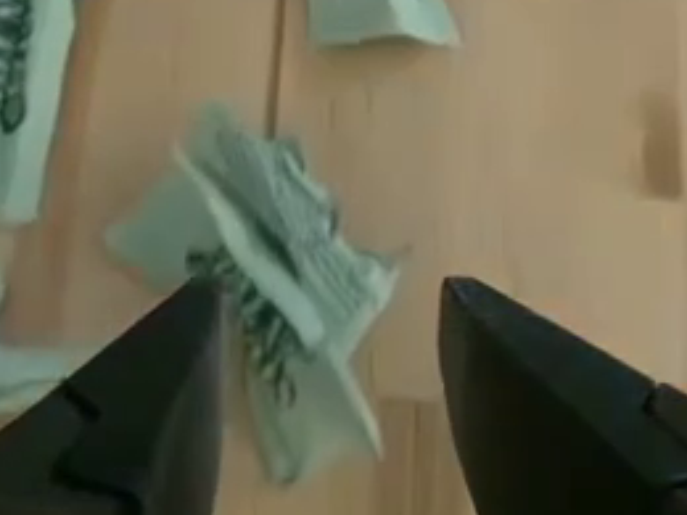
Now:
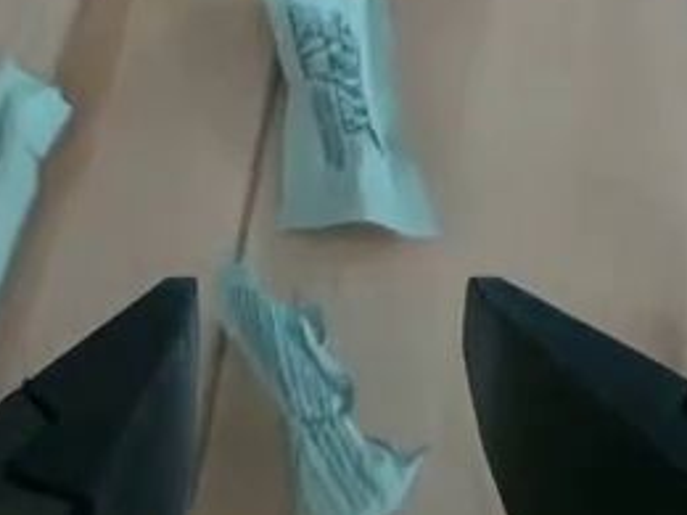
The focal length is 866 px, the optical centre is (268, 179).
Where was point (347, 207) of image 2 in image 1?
[379, 21]
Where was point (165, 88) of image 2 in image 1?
out of view
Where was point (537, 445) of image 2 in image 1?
on the gripper
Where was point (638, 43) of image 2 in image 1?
out of view
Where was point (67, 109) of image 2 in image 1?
out of view
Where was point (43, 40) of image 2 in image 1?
out of view
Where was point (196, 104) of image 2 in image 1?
out of view
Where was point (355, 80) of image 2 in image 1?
out of view
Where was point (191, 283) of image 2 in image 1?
on the gripper
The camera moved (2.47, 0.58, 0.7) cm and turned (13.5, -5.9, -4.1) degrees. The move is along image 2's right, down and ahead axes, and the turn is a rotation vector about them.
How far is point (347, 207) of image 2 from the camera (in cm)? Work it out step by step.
Match in image 1: (379, 21)
Lens distortion: small
Corrected for the turn = (379, 21) rotated by (-13.5, 5.9, 4.1) degrees = (473, 237)
Parallax in x = 473 - 347 = 126 px
Pixels from centre = 473 - 268 = 205 px
Depth = (focal length · move right - pixels from centre · move ahead) / parallax = (866 · 2.47 - 205 · 0.7) / 126 = (2139.02 - 143.5) / 126 = 1995.52 / 126 = 15.8 cm
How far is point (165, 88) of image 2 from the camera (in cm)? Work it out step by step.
Match in image 1: out of view, so can't triangulate
Depth ≈ 17.5 cm
